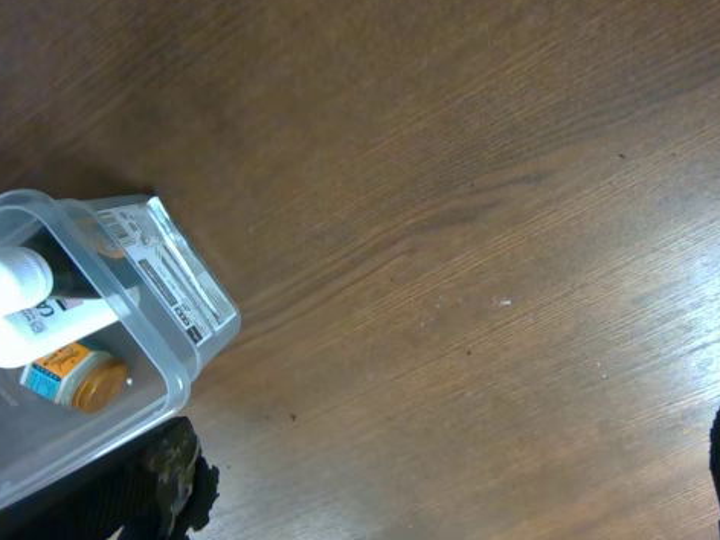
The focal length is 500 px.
> What's the depth to the white cap at (6, 273) in millimetres?
223
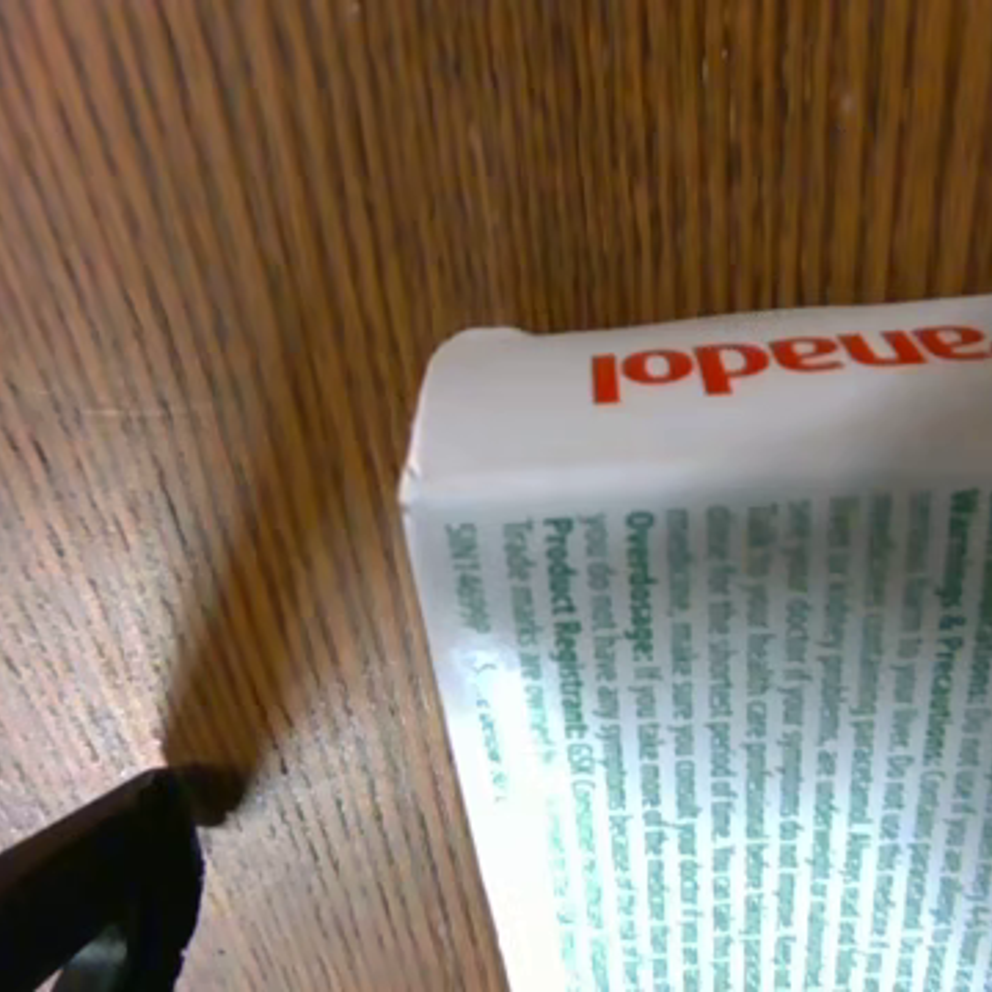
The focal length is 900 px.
> What's the depth to the white Panadol box at (850, 555) in millimetres?
58
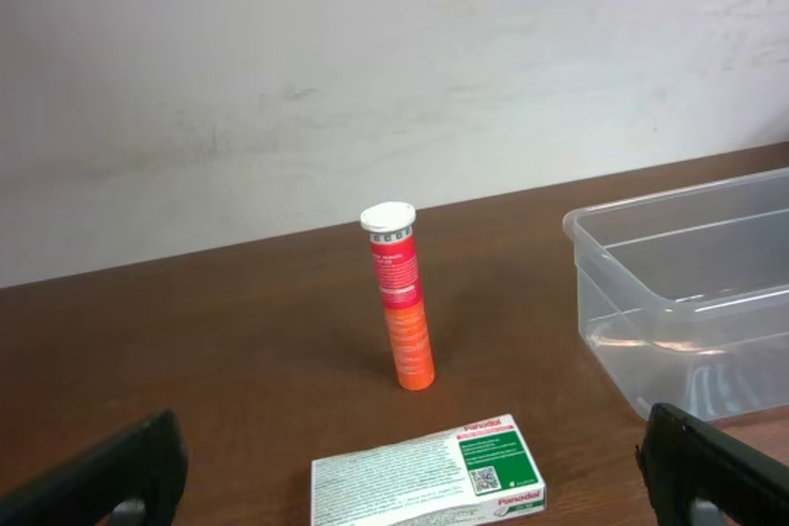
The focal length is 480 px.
> What's the depth to the white cap at (389, 216) in millimetres?
284
